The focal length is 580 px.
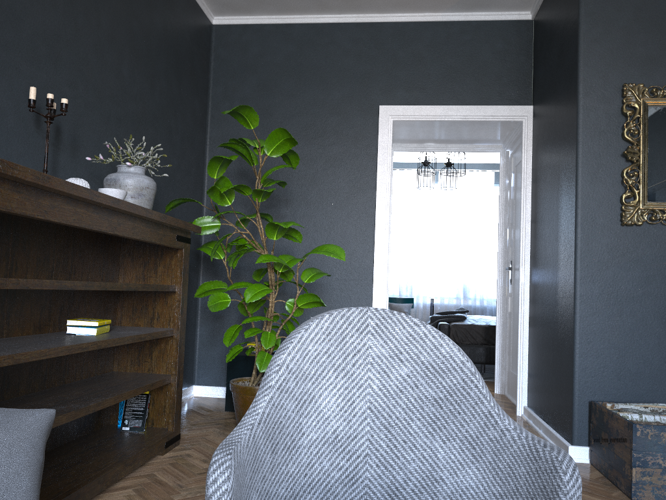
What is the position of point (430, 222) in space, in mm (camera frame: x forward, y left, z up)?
(8865, -1495, 567)

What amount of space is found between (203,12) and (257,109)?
2.69 ft

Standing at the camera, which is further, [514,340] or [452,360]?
[514,340]

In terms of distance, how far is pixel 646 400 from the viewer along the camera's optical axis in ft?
9.95

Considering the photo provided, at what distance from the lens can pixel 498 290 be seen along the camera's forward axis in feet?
17.0

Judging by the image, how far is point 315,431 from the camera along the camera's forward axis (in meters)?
1.19

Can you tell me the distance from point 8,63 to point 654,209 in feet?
10.3

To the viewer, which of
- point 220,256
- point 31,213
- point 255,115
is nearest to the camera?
point 31,213

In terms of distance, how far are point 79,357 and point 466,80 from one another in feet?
10.8

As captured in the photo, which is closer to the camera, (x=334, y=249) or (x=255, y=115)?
(x=334, y=249)

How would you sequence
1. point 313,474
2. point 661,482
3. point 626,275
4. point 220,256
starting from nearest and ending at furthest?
point 313,474, point 661,482, point 626,275, point 220,256

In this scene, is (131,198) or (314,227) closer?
(131,198)

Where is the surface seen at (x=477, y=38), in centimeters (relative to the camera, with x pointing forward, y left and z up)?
(439, -110, 168)

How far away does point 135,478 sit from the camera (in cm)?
250

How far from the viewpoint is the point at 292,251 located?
4.45 meters

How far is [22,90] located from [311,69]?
8.38ft

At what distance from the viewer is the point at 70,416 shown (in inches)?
82.2

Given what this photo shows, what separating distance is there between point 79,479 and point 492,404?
1744 millimetres

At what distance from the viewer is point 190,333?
4.38 metres

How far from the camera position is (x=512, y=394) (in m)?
4.81

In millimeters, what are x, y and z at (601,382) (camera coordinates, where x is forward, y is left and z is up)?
(3062, -1428, -654)

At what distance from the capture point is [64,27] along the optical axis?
2.64 meters

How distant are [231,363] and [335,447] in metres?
2.81
